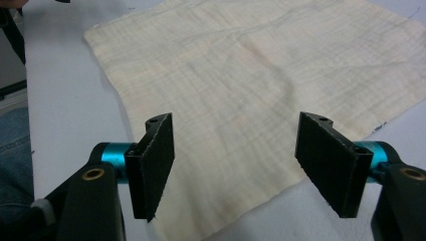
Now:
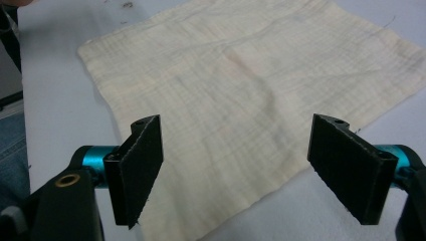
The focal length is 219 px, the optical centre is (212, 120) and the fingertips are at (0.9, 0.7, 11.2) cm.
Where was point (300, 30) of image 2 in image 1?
[319, 19]
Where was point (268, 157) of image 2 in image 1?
[288, 148]
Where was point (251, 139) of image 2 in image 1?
[269, 129]
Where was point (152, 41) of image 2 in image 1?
[162, 27]
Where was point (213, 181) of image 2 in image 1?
[228, 172]
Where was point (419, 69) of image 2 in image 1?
out of view
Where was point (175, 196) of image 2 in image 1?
[188, 187]
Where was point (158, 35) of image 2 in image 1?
[168, 21]
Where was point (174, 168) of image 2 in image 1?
[187, 157]
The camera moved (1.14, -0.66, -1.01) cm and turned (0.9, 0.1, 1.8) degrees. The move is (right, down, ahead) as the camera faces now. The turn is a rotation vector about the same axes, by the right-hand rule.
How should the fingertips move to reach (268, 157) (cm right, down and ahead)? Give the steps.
In image 1: (288, 148)
Lens distortion: small
Without the rotation = (288, 148) rotated by (-0.9, -0.1, -1.8) degrees = (289, 149)
Parallax in x = 289 - 268 = 21 px
Pixels from centre = 289 - 212 = 77 px
Depth = (focal length × move right - pixels from centre × move ahead) / parallax = (219 × 1.14 - 77 × (-1.01)) / 21 = (249.66 - (-77.77)) / 21 = 327.43 / 21 = 15.6 cm
Right of the camera = (x - centre x) × depth / focal length = (268 - 212) × 15.6 / 219 = 4.0 cm
Down from the camera = (y - centre y) × depth / focal length = (157 - 120) × 15.6 / 219 = 2.6 cm
From the fingertips = (right, down, depth) - fingertips = (4.0, 2.6, 15.6) - (0.9, 0.7, 11.2) = (3.1, 1.9, 4.4) cm
Would closing now pinch that exact spot? no
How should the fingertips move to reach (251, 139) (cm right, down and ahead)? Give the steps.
In image 1: (269, 129)
Lens distortion: small
Without the rotation = (269, 129) rotated by (-0.9, -0.1, -1.8) degrees = (269, 131)
Parallax in x = 269 - 251 = 18 px
Pixels from centre = 269 - 212 = 57 px
Depth = (focal length × move right - pixels from centre × move ahead) / parallax = (219 × 1.14 - 57 × (-1.01)) / 18 = (249.66 - (-57.57)) / 18 = 307.23 / 18 = 17.1 cm
Right of the camera = (x - centre x) × depth / focal length = (251 - 212) × 17.1 / 219 = 3.0 cm
Down from the camera = (y - centre y) × depth / focal length = (139 - 120) × 17.1 / 219 = 1.5 cm
From the fingertips = (right, down, depth) - fingertips = (3.0, 1.5, 17.1) - (0.9, 0.7, 11.2) = (2.1, 0.8, 5.9) cm
Would closing now pinch that exact spot? no
